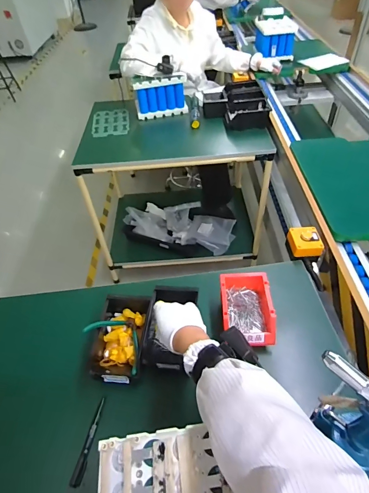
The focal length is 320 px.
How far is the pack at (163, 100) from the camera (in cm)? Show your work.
Edges: (134, 97), (184, 97)
True size parallel to the image plane ≈ 24.0 cm
Apparent size = 184 − 134 = 50 px
Distance from the camera = focal length × true size ÷ apparent size = 320 × 24.0 ÷ 50 = 153.6 cm
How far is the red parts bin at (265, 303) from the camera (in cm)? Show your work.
Edges: (251, 272), (252, 346)
True size parallel to the image plane ≈ 16.5 cm
Apparent size = √((252 − 251)² + (346 − 272)²) = 74 px
Distance from the camera = focal length × true size ÷ apparent size = 320 × 16.5 ÷ 74 = 71.4 cm
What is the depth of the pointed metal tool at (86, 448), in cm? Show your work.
Edges: (105, 398), (72, 488)
True size parallel to the image plane ≈ 17.7 cm
Apparent size = √((105 − 72)² + (488 − 398)²) = 96 px
Distance from the camera = focal length × true size ÷ apparent size = 320 × 17.7 ÷ 96 = 59.0 cm
